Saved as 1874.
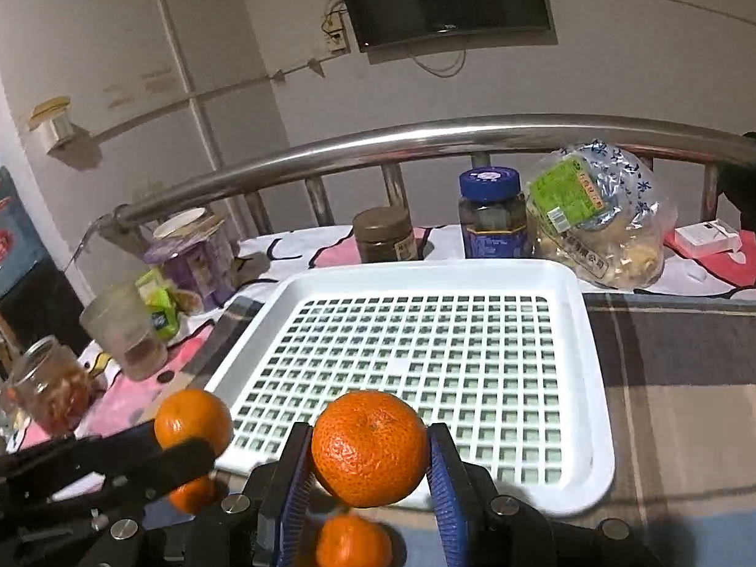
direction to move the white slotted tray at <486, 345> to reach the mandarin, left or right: left
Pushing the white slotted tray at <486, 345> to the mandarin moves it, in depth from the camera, closer
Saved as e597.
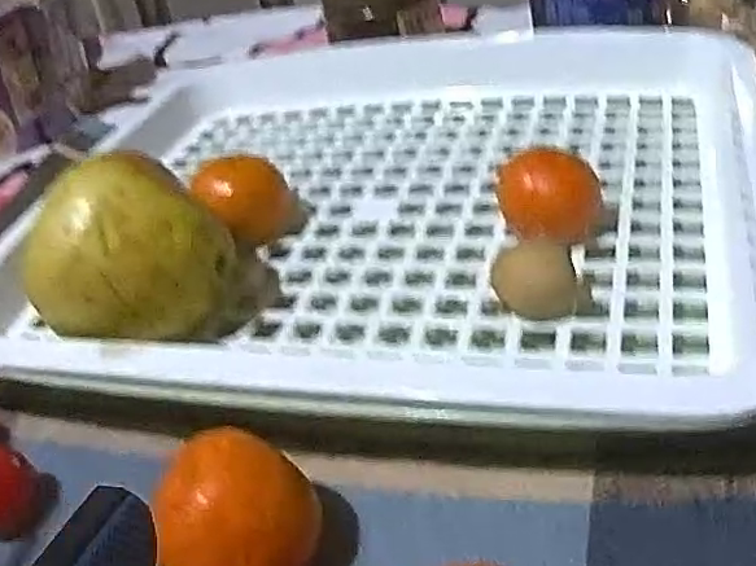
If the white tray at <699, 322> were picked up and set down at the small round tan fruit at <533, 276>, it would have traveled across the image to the left.
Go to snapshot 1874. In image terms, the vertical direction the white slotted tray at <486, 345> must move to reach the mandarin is down.
